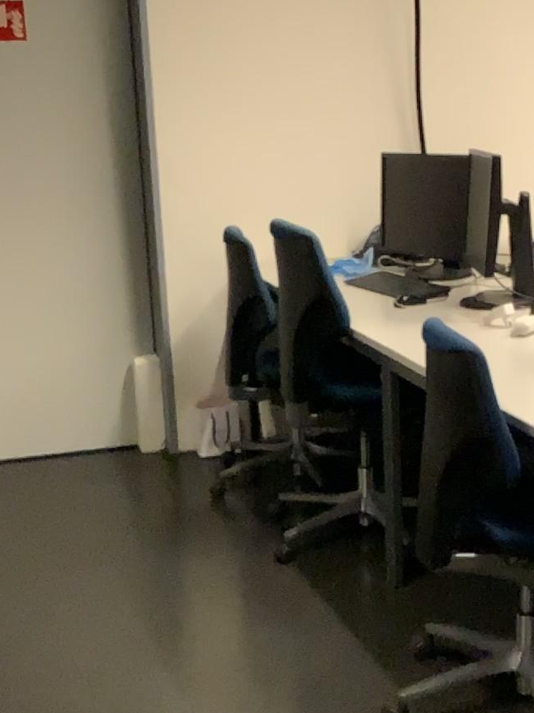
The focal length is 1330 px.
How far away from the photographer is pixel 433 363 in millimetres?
2873

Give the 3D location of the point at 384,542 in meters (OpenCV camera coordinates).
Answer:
(0.36, 0.58, 4.08)

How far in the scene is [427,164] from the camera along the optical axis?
15.3 ft

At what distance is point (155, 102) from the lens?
4981mm

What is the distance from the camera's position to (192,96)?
5031 mm

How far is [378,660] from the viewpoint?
11.2ft

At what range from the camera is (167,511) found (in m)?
4.61

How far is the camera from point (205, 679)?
3332 mm

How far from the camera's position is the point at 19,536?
4.41 metres

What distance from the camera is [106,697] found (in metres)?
3.24
